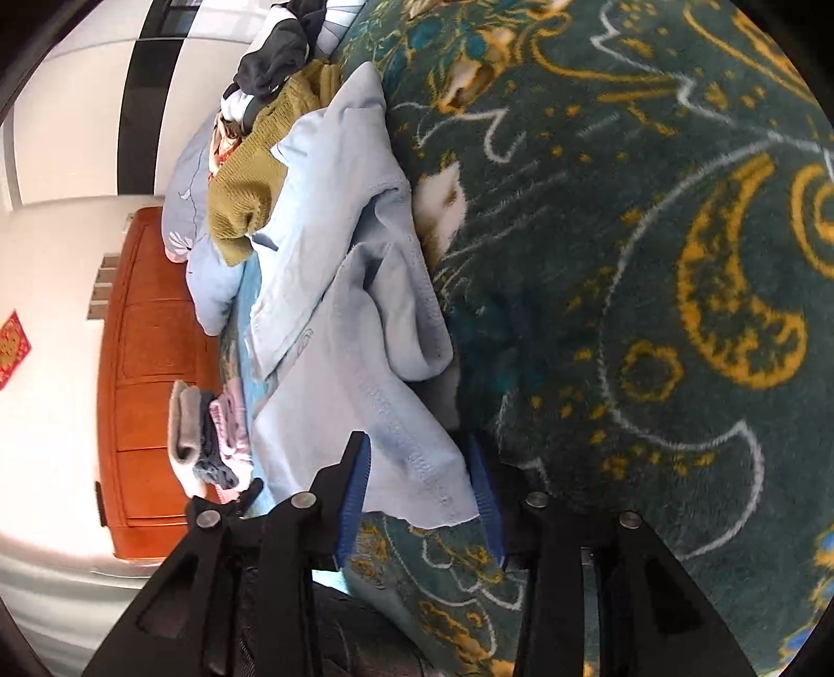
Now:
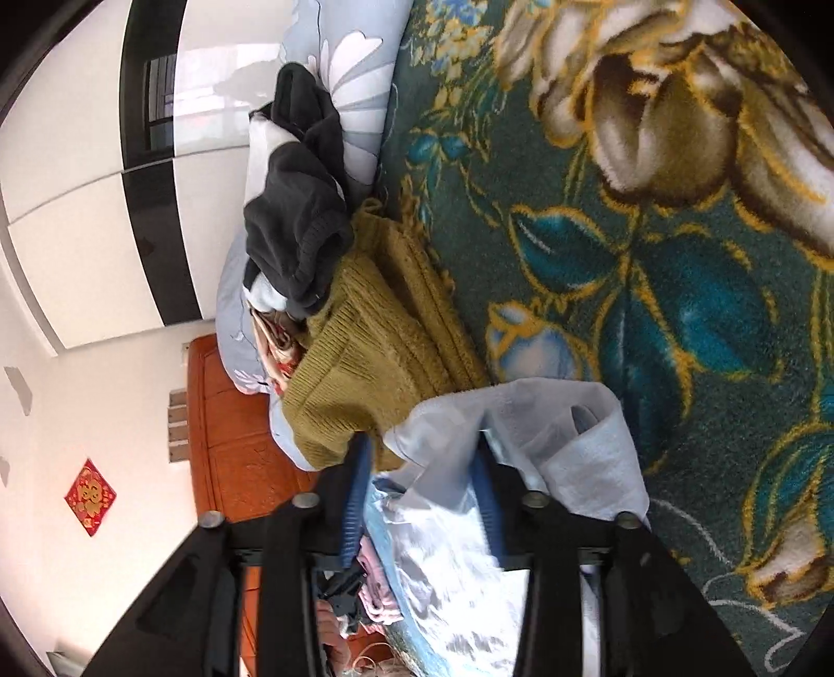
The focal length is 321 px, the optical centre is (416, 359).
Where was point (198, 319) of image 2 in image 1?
[149, 194]
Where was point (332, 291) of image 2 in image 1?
[279, 95]
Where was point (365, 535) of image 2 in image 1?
[239, 379]
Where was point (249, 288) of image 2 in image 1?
[225, 98]
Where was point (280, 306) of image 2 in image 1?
[240, 115]
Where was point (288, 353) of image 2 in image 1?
[232, 141]
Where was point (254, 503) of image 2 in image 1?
[151, 364]
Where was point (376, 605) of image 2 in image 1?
[229, 444]
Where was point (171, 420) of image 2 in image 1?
[98, 280]
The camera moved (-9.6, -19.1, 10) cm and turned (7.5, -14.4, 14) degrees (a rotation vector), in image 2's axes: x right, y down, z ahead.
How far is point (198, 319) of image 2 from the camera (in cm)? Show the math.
Same point in image 1: (149, 194)
Lens distortion: too large to triangulate
Estimated depth ≈ 165.6 cm
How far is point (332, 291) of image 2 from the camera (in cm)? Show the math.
Same point in image 1: (279, 95)
Lens distortion: too large to triangulate
Estimated depth ≈ 25.6 cm
